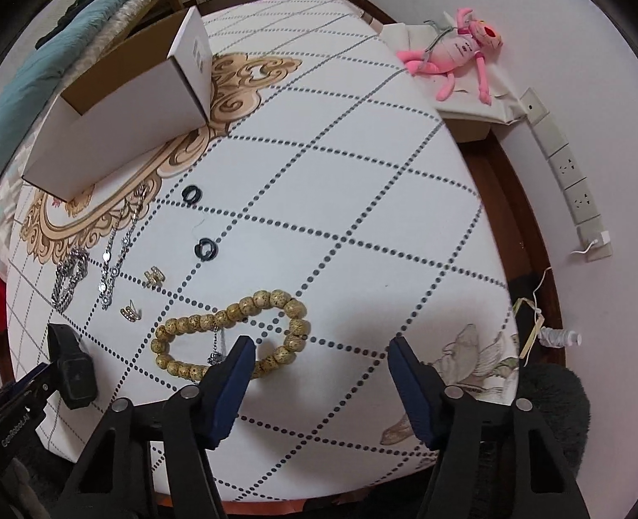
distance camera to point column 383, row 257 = 13.9 centimetres
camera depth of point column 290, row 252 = 14.1 centimetres
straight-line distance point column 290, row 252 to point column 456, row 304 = 10.0 centimetres
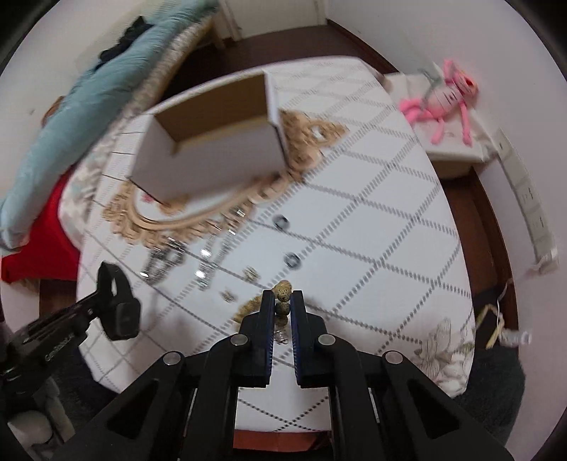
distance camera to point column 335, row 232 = 20.3 centimetres
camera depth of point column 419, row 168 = 20.6 centimetres
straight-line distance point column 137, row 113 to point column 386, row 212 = 68.0 centimetres
